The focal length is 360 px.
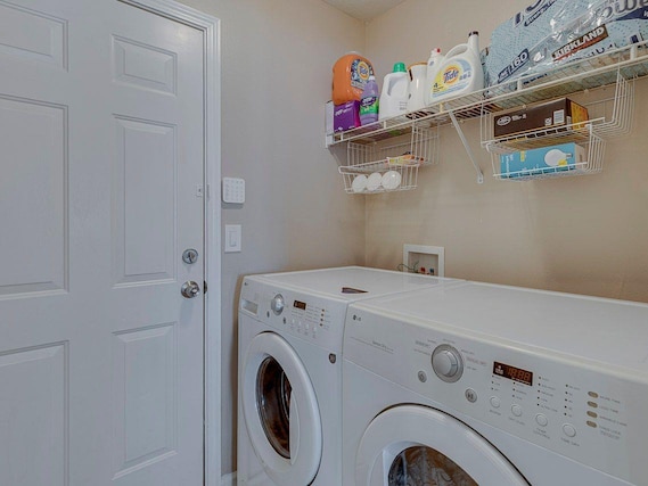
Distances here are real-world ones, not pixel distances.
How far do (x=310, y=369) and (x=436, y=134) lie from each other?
1.31 metres

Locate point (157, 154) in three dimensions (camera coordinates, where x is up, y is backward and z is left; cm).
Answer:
(36, -142, 67)

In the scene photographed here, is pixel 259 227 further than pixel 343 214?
No

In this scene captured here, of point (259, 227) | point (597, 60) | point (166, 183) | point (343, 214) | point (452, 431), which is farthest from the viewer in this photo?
point (343, 214)

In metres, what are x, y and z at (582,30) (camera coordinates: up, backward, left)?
(0.64, -1.11, -0.77)

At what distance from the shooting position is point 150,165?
140cm

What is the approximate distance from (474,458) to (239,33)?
1808 mm

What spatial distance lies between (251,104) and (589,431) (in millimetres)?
1654

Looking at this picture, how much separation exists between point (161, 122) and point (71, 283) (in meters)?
0.70

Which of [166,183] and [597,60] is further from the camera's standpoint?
[166,183]

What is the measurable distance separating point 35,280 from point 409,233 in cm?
165

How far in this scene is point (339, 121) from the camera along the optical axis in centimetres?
191

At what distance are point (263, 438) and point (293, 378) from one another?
422 millimetres

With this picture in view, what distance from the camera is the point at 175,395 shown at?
1.49m

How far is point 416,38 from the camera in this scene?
1.90 meters

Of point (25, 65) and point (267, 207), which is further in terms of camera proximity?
point (267, 207)

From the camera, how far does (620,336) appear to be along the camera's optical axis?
792 millimetres

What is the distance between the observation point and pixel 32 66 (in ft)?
3.76

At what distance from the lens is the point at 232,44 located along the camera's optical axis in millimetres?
1624

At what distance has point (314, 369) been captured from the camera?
114 centimetres

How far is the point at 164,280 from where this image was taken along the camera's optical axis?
1450mm

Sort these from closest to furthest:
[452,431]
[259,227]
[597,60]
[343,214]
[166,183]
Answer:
[452,431], [597,60], [166,183], [259,227], [343,214]

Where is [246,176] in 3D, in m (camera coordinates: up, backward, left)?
(0.31, -1.68, 0.37)
